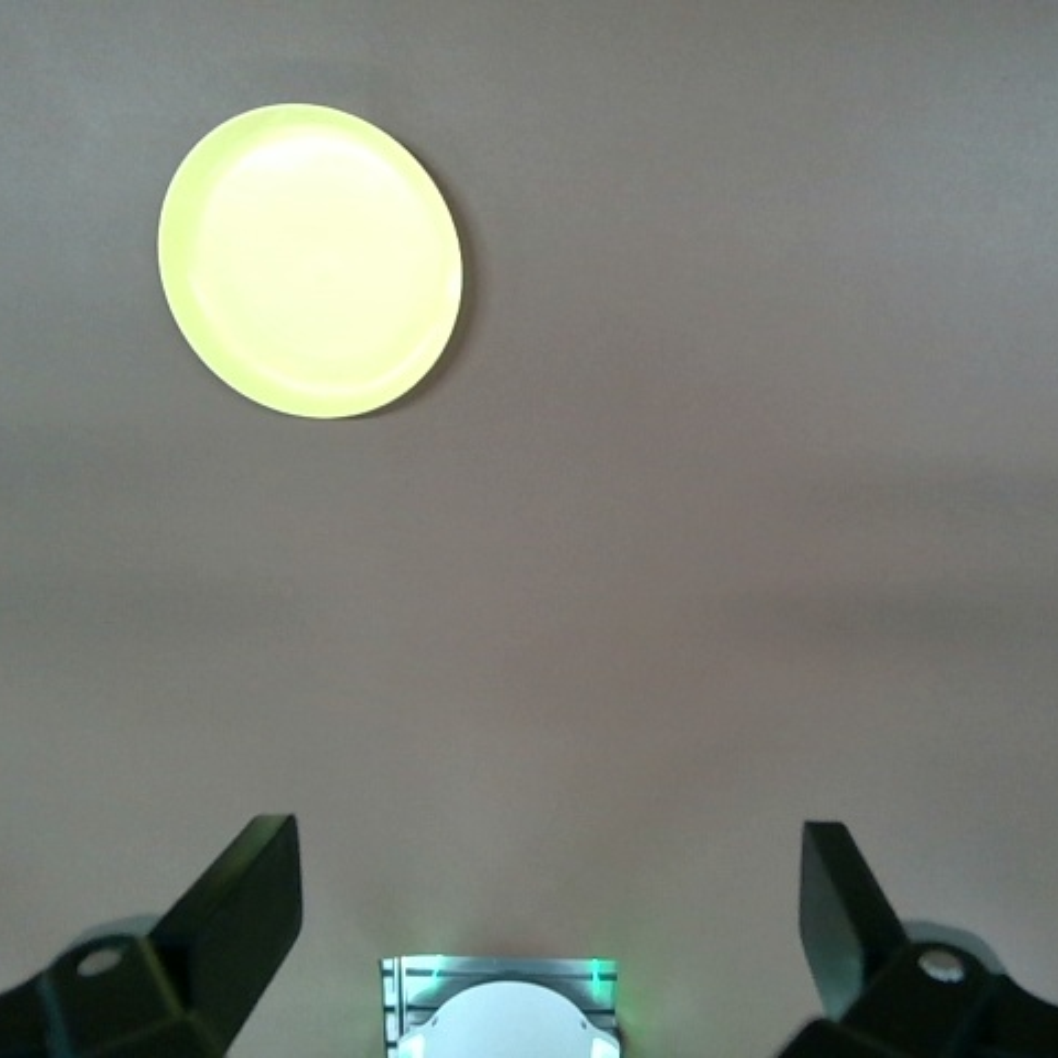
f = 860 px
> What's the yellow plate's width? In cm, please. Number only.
18.6
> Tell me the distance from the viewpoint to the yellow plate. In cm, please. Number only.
52.9
